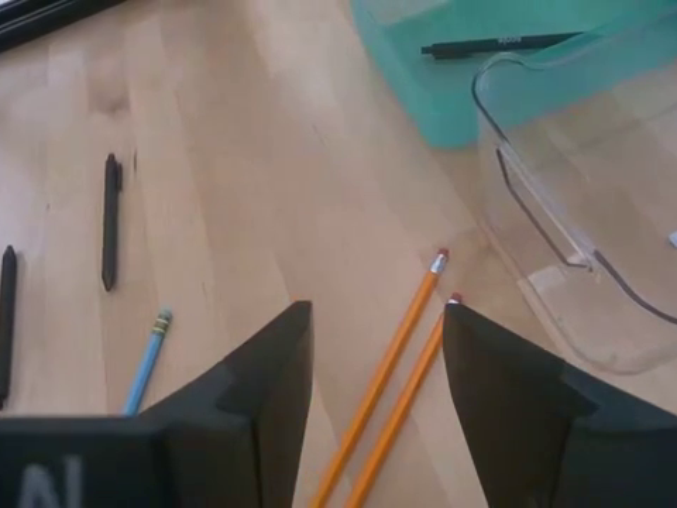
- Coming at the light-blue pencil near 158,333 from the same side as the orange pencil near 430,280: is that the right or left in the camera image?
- right
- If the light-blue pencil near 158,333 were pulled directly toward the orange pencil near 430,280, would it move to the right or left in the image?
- right
